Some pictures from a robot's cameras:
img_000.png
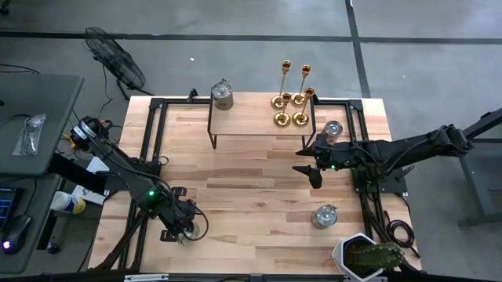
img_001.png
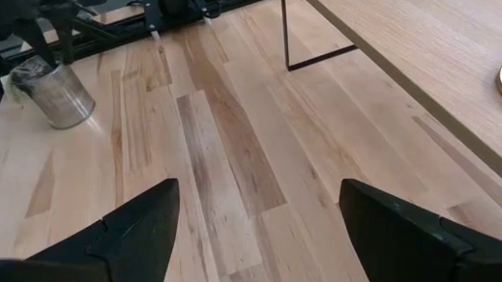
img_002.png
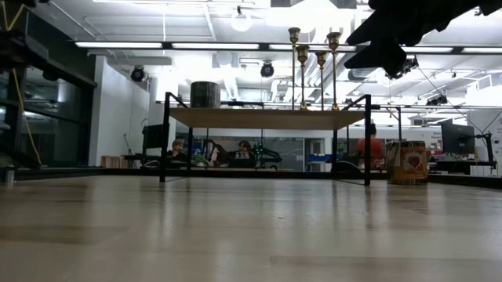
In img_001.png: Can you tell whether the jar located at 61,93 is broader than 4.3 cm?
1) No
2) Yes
2
